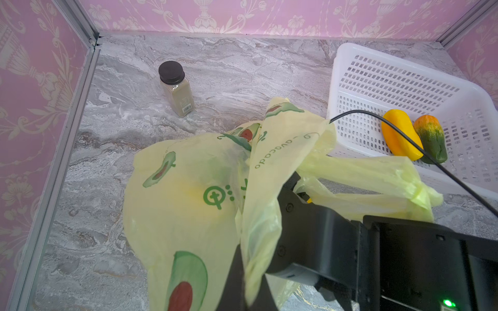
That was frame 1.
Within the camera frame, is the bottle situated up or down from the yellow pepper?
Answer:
Up.
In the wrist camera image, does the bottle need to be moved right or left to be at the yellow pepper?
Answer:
Right.
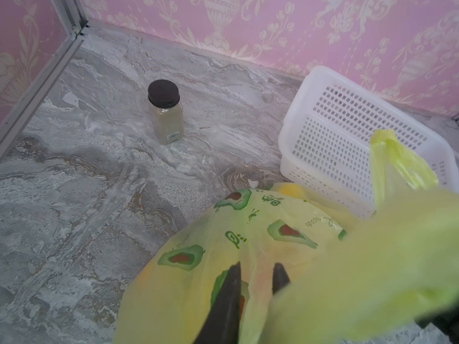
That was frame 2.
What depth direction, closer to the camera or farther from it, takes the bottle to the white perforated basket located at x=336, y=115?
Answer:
Farther.
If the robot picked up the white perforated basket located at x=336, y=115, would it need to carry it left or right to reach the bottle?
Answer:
Left.
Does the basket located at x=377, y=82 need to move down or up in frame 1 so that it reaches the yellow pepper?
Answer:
Down.
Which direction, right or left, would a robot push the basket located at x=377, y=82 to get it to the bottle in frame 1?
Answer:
Left.
